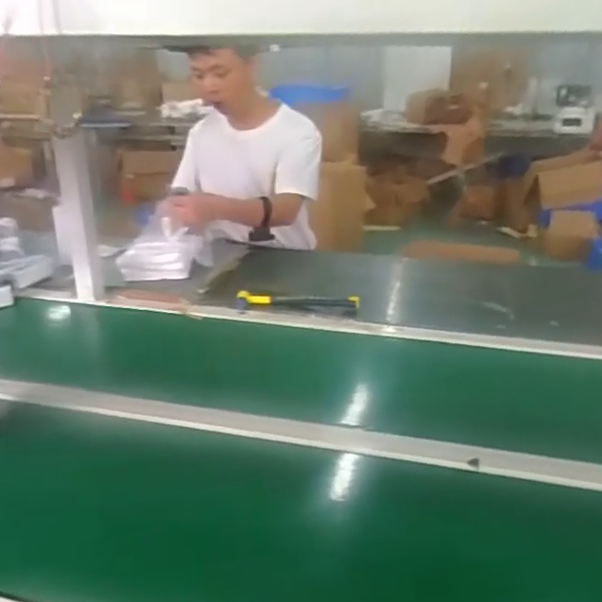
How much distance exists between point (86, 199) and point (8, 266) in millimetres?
251

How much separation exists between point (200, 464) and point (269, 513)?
0.13 meters

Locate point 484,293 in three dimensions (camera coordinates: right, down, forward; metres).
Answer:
(0.434, -0.018, 1.416)

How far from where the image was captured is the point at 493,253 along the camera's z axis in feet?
6.63

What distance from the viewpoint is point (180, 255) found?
1.33m

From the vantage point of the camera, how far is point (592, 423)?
4.470ft

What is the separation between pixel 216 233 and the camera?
1776 mm

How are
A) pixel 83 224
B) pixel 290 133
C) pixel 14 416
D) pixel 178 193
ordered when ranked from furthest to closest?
1. pixel 290 133
2. pixel 178 193
3. pixel 83 224
4. pixel 14 416

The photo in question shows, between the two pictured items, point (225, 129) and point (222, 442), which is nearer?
point (222, 442)

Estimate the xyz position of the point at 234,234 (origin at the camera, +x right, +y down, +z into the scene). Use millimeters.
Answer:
(-197, -197, 1776)

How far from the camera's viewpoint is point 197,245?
139.5 centimetres

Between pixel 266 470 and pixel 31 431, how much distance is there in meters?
0.35

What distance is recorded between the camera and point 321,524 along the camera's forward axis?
0.90 meters

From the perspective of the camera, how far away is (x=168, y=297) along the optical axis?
48.27 inches

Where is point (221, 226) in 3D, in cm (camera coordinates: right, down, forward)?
(-23.8, -22.4, 178.9)

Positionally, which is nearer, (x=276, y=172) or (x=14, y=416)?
(x=14, y=416)

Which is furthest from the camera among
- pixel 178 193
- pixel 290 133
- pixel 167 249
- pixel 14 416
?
pixel 290 133

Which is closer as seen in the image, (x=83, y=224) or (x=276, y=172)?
(x=83, y=224)

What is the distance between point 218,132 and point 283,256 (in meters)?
0.43

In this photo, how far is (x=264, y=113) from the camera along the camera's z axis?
5.520 feet

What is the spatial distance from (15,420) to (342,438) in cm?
47.8

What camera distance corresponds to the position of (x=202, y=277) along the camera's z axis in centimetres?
135.4

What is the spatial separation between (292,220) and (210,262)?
33.9cm
